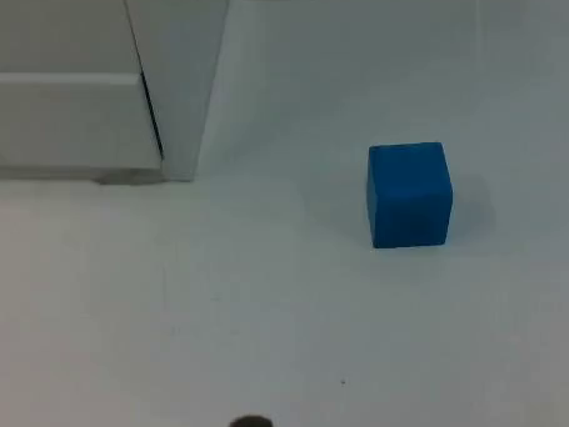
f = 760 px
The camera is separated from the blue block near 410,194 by 476 millimeters.
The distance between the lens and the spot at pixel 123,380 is 451 millimeters.
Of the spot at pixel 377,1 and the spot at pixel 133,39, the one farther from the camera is the spot at pixel 377,1.
